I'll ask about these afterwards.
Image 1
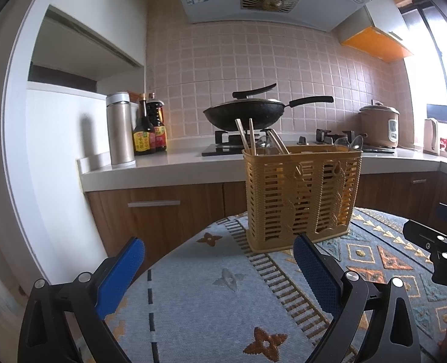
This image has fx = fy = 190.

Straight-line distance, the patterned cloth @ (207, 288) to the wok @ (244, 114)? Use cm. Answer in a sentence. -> As the crow flies, the patterned cloth @ (207, 288) to the wok @ (244, 114) is 52.1 cm.
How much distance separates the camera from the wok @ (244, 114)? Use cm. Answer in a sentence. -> The camera sees the wok @ (244, 114) at a depth of 57.8 cm.
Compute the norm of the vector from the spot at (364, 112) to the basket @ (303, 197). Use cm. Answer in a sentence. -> The 3D distance between the spot at (364, 112) and the basket @ (303, 197) comes to 102.2 cm.
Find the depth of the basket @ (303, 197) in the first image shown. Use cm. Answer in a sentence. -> The z-distance from the camera to the basket @ (303, 197) in the first image shown is 23.8 cm.
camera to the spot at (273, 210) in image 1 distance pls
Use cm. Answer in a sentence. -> The range from the camera to the spot at (273, 210) in image 1 is 24.2 cm.
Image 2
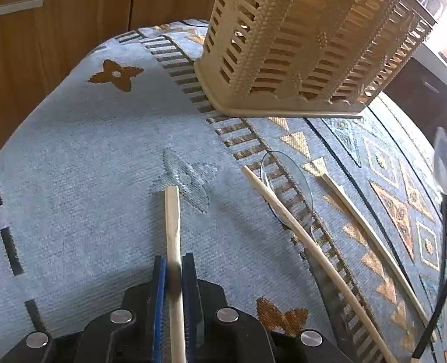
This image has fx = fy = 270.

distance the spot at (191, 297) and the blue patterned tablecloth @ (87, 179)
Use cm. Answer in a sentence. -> The distance separating the spot at (191, 297) and the blue patterned tablecloth @ (87, 179) is roughly 8.9 cm.
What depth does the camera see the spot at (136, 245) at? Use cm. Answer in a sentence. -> The distance between the lens and the spot at (136, 245) is 12.5 cm.
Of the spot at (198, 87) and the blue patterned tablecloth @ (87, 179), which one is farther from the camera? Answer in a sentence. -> Comparing the spot at (198, 87) and the blue patterned tablecloth @ (87, 179), the more distant object is the spot at (198, 87).
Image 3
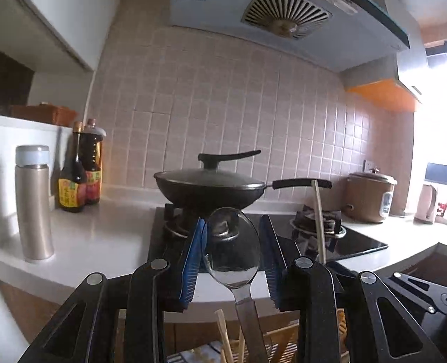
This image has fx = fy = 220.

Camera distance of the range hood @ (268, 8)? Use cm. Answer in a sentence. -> The estimated depth of the range hood @ (268, 8) from the camera is 58.4 cm.
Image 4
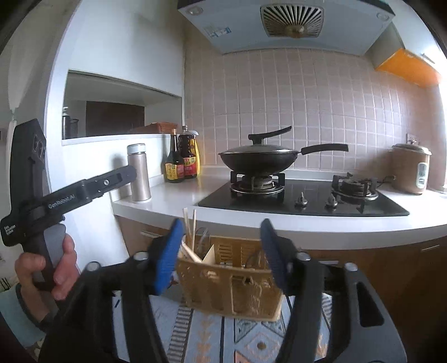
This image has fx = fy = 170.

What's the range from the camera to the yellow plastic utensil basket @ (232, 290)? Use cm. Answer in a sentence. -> In camera coordinates, the yellow plastic utensil basket @ (232, 290) has a depth of 22.2 cm.
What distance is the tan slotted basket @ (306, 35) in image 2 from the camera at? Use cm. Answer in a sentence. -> Along the camera's viewing axis, the tan slotted basket @ (306, 35) in image 2 is 14.5 cm out.
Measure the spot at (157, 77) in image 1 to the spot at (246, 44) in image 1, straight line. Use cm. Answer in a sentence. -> From the spot at (157, 77) in image 1 to the spot at (246, 44) in image 1 it is 52.9 cm.
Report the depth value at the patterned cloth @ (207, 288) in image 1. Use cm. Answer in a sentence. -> The camera is separated from the patterned cloth @ (207, 288) in image 1 by 20.0 cm.
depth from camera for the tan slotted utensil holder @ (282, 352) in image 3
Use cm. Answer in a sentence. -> The tan slotted utensil holder @ (282, 352) in image 3 has a depth from the camera of 21.8 cm.
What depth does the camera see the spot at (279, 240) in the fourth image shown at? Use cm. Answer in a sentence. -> Measured from the camera, the spot at (279, 240) in the fourth image shown is 8.9 cm away.
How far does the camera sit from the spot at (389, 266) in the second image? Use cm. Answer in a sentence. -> From the look of it, the spot at (389, 266) in the second image is 17.7 cm from the camera.
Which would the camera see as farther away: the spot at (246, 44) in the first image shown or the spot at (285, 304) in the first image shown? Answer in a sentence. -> Out of the spot at (246, 44) in the first image shown and the spot at (285, 304) in the first image shown, the one further from the camera is the spot at (246, 44) in the first image shown.
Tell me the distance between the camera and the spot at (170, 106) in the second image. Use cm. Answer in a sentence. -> The spot at (170, 106) in the second image sits 17.9 cm from the camera.
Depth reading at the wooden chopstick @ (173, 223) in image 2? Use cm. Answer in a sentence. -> The photo places the wooden chopstick @ (173, 223) in image 2 at a depth of 13.4 cm.
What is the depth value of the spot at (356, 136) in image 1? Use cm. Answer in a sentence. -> The distance between the lens and the spot at (356, 136) in image 1 is 89.1 cm.
